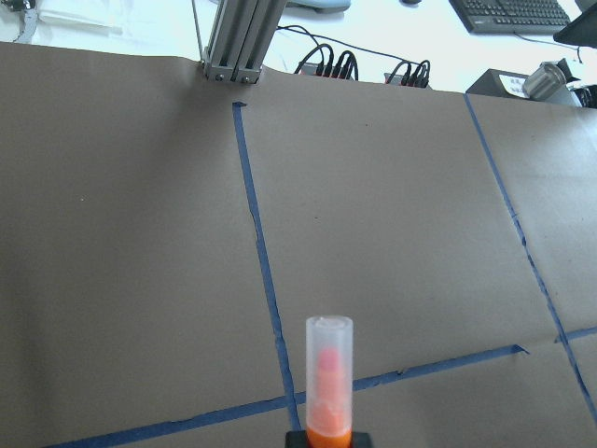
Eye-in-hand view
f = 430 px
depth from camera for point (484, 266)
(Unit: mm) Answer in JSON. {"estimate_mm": 572}
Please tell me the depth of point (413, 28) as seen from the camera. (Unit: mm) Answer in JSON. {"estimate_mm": 926}
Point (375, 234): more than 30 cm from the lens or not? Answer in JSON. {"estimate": true}
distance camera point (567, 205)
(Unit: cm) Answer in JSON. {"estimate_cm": 69.7}
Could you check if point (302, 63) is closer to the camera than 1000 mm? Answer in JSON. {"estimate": true}
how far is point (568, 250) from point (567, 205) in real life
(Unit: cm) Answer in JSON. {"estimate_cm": 8.8}
